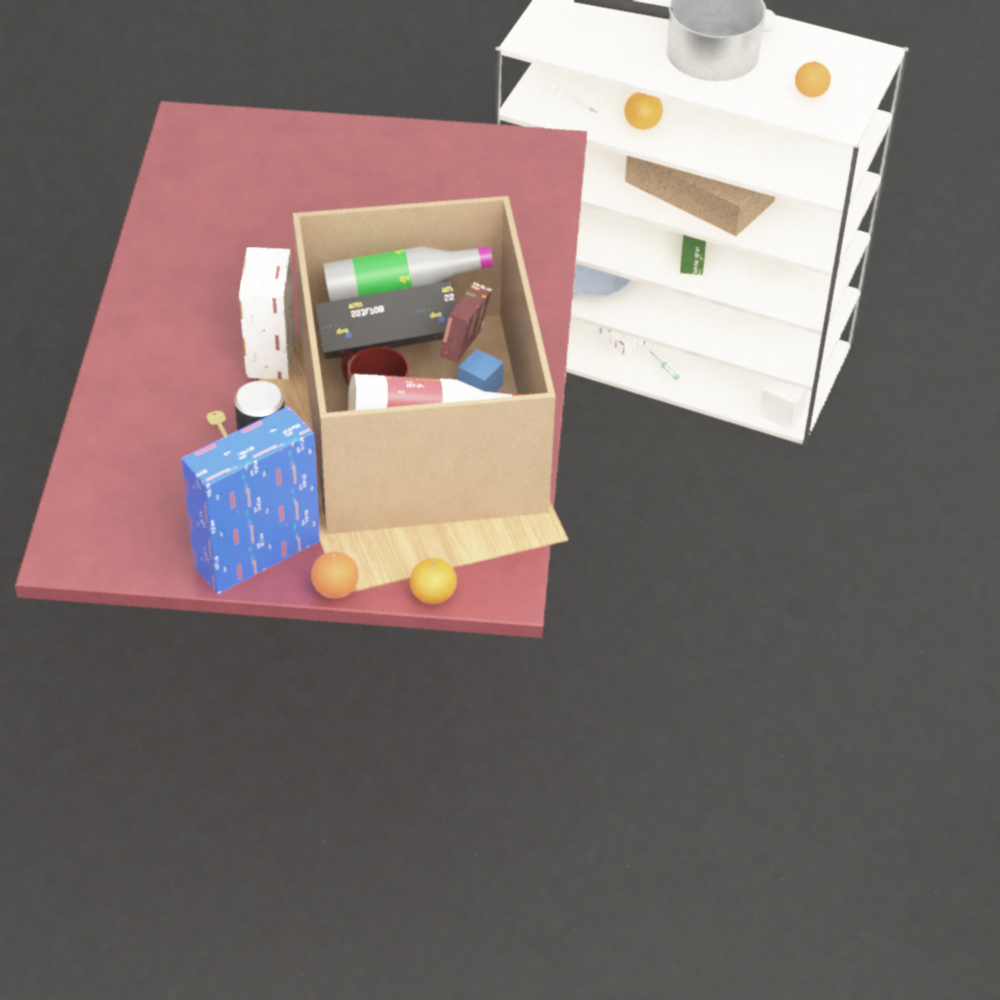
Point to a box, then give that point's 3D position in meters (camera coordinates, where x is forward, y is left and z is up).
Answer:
(465,322), at (2.999, 0.046, 0.235)

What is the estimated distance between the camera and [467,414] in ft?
9.487

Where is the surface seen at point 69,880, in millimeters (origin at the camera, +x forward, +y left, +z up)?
(3687, 700, -618)

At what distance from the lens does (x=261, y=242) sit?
11.216 ft

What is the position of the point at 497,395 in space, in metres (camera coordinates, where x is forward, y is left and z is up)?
(3.011, 0.003, 0.139)

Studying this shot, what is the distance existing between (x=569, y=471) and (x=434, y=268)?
1256 millimetres

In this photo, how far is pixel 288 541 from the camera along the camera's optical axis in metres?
2.970

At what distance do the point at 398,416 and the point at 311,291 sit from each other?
421 mm

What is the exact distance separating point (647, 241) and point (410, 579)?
5.183ft

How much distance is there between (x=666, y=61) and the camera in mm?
4006

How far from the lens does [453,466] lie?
2959 millimetres

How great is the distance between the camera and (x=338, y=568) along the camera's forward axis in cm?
290.6

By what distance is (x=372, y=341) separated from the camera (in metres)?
3.100

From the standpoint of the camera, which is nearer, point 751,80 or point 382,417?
point 382,417

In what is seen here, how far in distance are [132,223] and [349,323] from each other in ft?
1.710

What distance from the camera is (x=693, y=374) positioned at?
14.777ft

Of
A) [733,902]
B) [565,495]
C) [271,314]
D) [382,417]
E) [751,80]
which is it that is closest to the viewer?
[382,417]

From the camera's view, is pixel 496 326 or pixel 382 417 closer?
pixel 382 417
